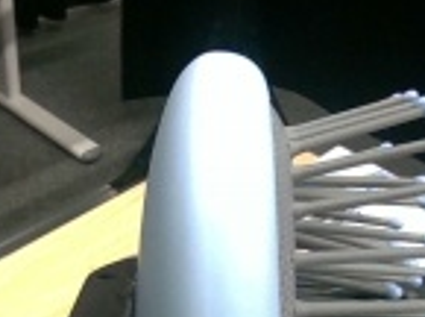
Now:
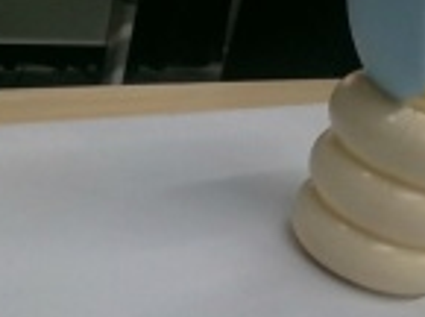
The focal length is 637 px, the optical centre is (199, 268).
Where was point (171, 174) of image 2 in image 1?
out of view
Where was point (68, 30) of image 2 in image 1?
out of view
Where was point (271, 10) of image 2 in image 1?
out of view
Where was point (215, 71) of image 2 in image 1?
[123, 3]
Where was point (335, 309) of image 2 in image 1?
out of view
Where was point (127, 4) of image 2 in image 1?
out of view
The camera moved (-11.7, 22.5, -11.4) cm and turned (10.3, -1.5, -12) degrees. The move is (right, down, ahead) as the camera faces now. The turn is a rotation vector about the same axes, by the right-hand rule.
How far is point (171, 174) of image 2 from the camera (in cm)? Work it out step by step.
Same point in image 1: out of view, so can't triangulate
Estimated depth ≈ 40.3 cm
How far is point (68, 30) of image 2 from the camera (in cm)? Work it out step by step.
Same point in image 1: out of view, so can't triangulate
Estimated depth ≈ 178.9 cm
